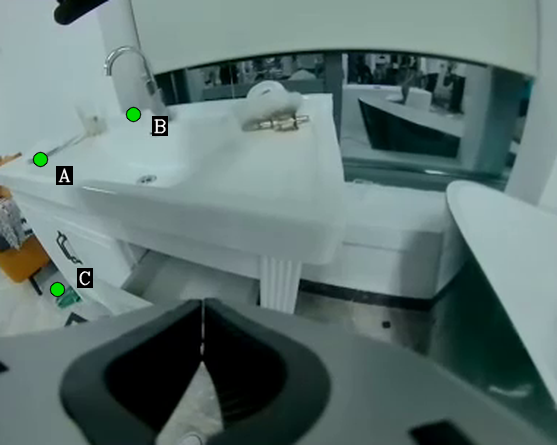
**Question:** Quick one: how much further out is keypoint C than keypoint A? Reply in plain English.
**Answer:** 422 millimeters.

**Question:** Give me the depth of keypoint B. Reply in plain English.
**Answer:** Maybe 623 millimeters.

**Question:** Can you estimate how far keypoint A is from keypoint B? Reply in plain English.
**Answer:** I get 382 millimeters.

